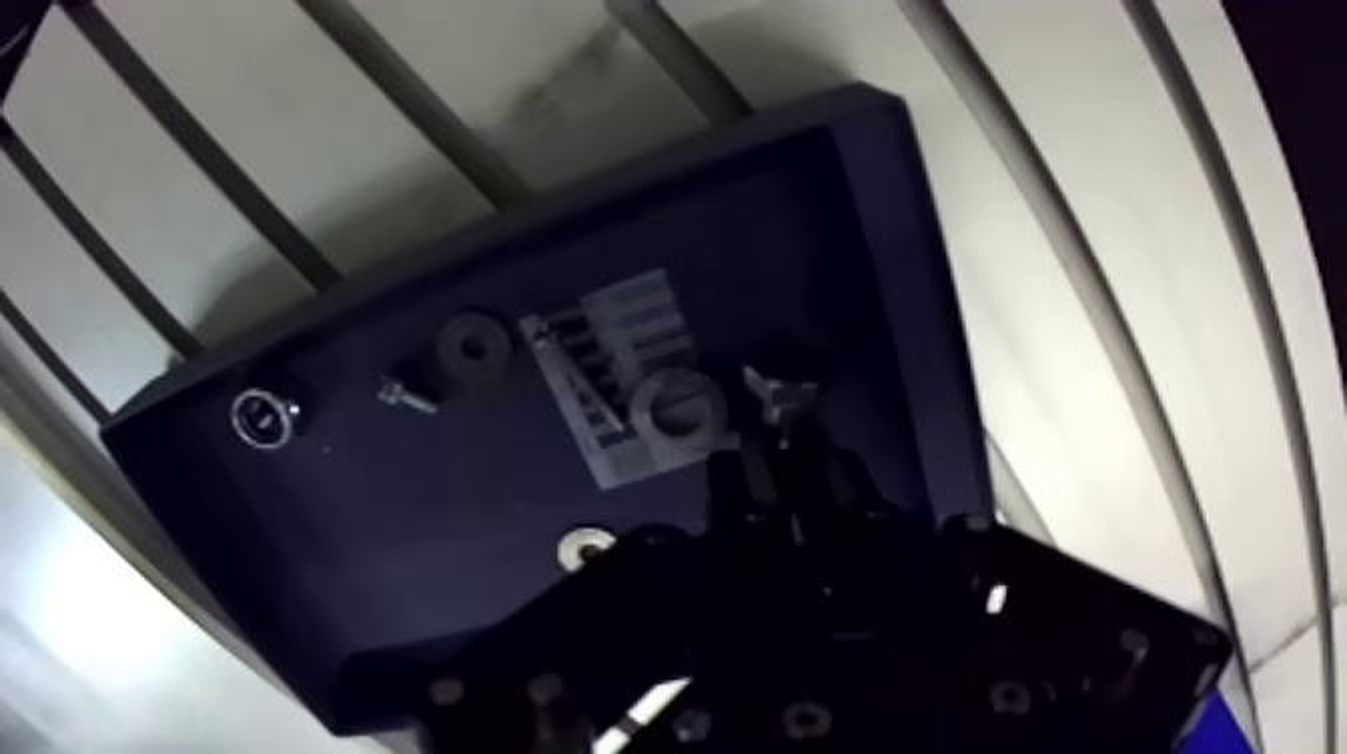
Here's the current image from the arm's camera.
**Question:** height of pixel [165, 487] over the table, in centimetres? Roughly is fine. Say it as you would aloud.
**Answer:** Three centimetres

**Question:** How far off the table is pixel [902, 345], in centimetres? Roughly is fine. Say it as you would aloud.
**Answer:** Three centimetres

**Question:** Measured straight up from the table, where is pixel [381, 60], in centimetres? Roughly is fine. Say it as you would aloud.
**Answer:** Zero centimetres

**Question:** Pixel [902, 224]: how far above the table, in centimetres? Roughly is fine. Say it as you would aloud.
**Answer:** Three centimetres

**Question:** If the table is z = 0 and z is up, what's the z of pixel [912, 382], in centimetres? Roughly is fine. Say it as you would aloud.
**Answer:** Three centimetres

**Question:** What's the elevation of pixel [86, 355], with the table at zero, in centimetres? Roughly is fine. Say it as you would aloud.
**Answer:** Zero centimetres

